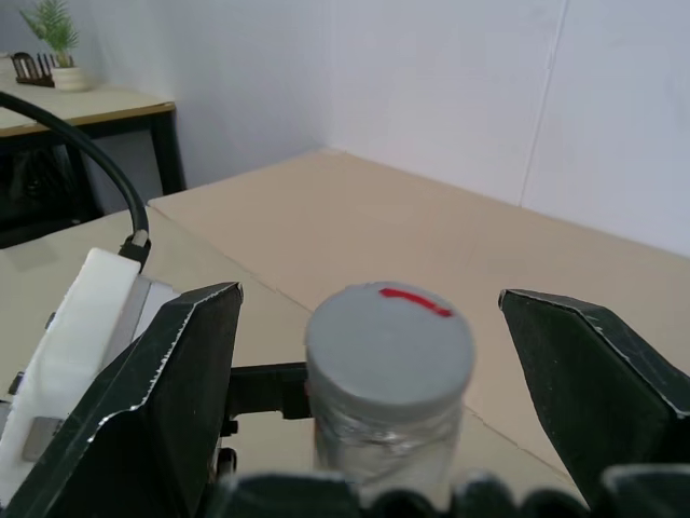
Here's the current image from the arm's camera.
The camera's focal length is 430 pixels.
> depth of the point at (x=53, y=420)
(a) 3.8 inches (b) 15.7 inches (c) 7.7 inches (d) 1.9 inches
a
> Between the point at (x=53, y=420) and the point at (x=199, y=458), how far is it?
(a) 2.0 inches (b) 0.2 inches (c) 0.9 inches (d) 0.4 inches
a
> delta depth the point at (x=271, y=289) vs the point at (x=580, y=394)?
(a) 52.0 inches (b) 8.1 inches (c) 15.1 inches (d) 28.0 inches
c
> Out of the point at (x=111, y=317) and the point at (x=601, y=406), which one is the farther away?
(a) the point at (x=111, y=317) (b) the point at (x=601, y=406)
a
